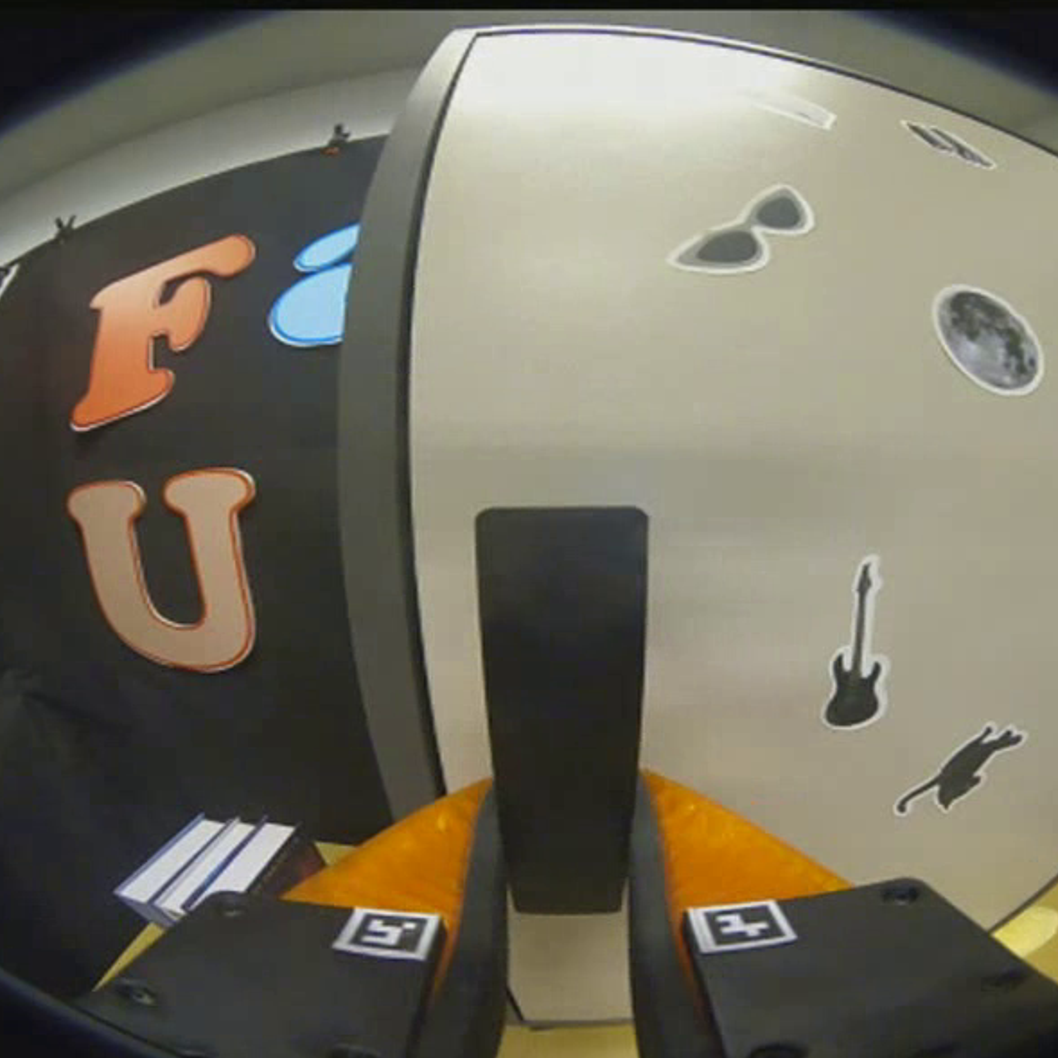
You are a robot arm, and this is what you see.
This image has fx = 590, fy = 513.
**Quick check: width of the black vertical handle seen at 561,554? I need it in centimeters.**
Roughly 3.1 cm

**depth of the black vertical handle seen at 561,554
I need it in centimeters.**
Roughly 10.7 cm

